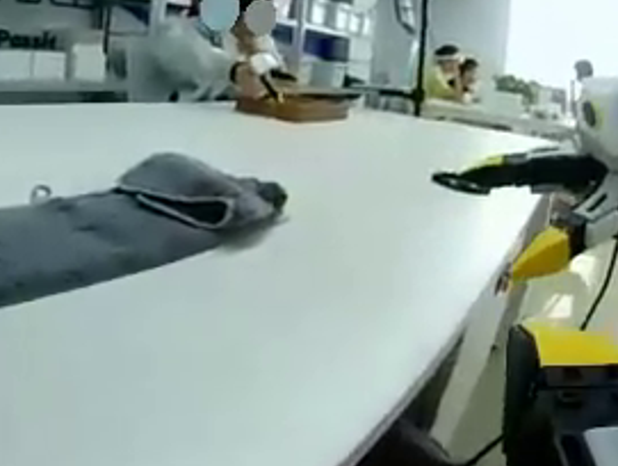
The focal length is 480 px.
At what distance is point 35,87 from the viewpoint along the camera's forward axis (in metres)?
2.157

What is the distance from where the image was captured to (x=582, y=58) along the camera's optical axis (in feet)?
15.862

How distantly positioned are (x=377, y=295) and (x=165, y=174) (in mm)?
292

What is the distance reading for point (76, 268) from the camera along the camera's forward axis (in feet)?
1.151

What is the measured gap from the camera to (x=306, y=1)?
3599mm

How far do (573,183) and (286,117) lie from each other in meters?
1.127

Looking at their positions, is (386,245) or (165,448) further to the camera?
(386,245)

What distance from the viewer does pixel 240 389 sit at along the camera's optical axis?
0.894 ft

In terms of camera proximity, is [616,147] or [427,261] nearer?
[616,147]

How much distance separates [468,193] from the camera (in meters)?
0.805

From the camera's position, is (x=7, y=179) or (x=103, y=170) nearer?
(x=7, y=179)

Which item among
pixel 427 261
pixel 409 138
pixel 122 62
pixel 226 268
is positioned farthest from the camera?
pixel 122 62

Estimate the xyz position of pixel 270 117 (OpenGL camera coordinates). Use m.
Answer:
(-0.117, 0.352, -1.449)

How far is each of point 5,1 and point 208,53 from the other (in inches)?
64.99

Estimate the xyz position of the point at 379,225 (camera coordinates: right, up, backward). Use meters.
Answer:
(0.088, 0.008, -0.599)

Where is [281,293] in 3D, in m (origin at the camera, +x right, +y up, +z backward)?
(-0.021, -0.050, -0.396)

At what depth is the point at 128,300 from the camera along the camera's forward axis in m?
0.340

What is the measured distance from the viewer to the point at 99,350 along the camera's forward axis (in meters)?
0.275

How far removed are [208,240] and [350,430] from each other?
0.264 m

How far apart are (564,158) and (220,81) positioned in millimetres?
1522

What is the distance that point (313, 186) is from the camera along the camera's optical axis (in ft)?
2.431

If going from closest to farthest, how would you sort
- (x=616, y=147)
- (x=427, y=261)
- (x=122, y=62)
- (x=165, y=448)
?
(x=165, y=448), (x=616, y=147), (x=427, y=261), (x=122, y=62)

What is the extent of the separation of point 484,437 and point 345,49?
430.3 cm
